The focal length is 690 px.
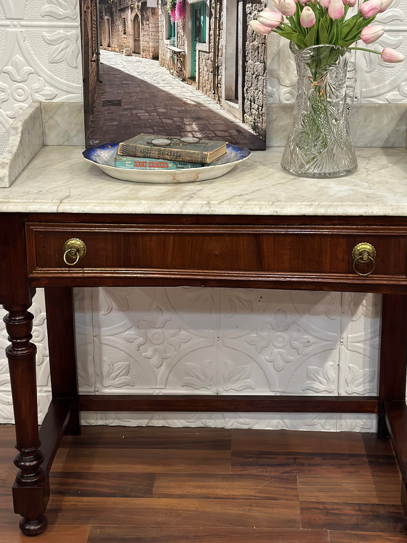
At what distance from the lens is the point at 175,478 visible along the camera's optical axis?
2035mm

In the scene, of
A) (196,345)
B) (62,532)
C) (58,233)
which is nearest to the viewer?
(58,233)

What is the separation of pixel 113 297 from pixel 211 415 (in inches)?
19.7

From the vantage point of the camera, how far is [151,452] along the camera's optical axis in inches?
84.9

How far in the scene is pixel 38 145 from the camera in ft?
6.24

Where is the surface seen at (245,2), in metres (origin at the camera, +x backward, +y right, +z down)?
(-1.80, 0.11, -0.71)

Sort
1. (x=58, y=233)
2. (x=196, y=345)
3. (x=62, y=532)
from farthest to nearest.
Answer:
(x=196, y=345), (x=62, y=532), (x=58, y=233)

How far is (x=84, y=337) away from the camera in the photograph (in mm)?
2194

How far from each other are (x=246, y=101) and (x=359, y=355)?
2.82ft

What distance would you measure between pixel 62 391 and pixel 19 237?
2.54 ft

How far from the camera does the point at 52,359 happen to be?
2158 mm

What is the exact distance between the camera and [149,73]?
6.18ft

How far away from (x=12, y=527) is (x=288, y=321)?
0.96 meters

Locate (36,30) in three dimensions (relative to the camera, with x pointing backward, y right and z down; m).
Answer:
(-1.87, -0.46, -0.66)

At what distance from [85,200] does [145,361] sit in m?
0.82

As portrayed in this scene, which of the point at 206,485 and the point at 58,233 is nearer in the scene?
the point at 58,233

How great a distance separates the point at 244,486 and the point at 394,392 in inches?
21.5

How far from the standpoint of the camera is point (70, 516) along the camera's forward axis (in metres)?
1.89

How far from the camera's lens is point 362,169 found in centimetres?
172

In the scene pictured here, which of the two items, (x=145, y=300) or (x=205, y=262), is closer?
(x=205, y=262)

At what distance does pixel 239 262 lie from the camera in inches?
61.5

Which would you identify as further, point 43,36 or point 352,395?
point 352,395

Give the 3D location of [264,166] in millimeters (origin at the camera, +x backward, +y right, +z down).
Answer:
(-1761, 157, -268)
